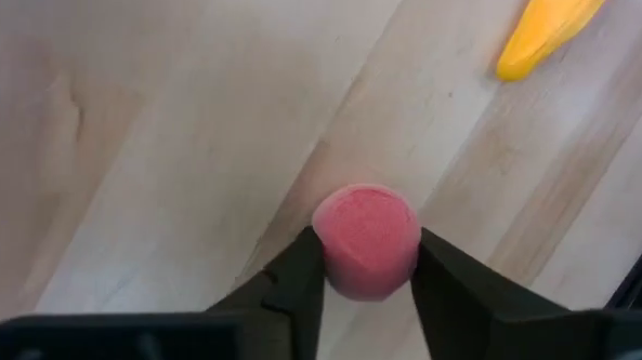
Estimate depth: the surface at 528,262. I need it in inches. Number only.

6.0

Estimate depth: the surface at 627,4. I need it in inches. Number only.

4.9

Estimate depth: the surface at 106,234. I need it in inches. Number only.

3.7

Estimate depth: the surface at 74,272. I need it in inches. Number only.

3.7

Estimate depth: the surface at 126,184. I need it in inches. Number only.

3.6

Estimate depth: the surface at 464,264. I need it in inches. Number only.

3.0

